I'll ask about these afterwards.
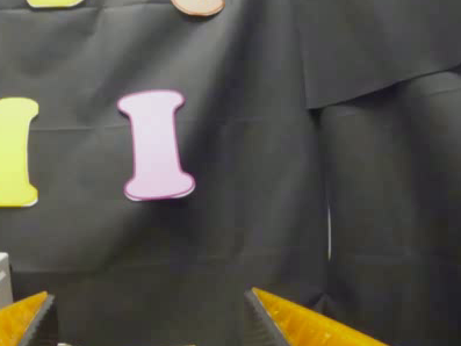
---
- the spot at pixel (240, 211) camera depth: 39.8 inches
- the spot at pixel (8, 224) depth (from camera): 31.0 inches
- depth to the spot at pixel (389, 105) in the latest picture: 32.6 inches
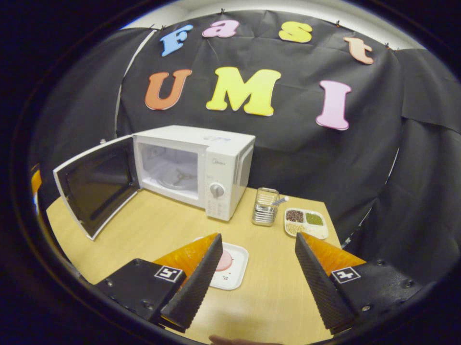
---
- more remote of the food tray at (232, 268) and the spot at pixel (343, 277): the food tray at (232, 268)
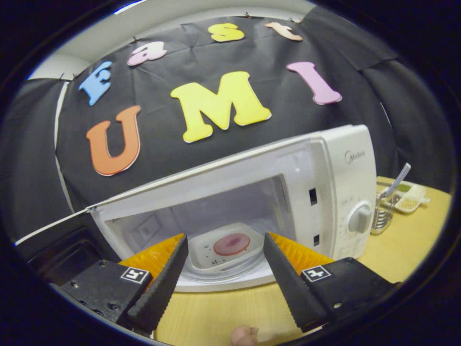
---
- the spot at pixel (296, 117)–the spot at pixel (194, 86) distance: 16.9 inches
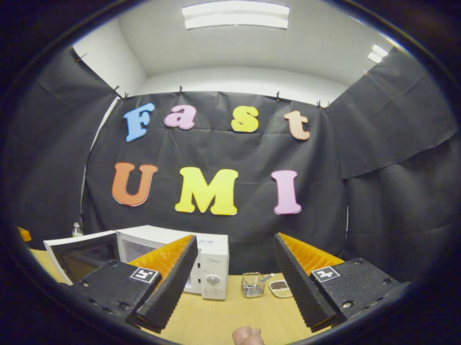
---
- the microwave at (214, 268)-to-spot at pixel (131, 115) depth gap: 24.8 inches
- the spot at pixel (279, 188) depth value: 35.8 inches
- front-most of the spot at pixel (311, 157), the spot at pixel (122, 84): the spot at pixel (311, 157)
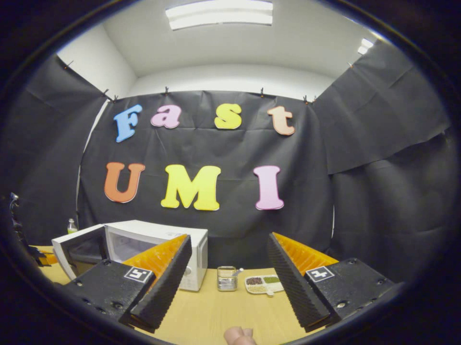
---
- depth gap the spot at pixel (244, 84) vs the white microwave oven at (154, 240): 40.3 inches
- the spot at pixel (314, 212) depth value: 35.1 inches
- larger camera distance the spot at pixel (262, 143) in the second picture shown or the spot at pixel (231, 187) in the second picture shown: the spot at pixel (262, 143) in the second picture shown
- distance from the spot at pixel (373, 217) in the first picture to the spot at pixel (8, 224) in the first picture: 35.2 inches
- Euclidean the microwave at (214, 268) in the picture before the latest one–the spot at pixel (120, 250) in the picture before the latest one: 13.4 inches
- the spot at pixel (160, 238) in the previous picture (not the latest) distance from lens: 17.8 inches
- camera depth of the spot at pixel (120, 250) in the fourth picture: 14.8 inches
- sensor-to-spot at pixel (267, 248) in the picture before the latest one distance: 31.2 inches
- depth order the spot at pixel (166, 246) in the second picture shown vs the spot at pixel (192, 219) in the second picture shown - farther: the spot at pixel (192, 219) in the second picture shown
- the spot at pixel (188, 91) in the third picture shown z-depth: 20.6 inches
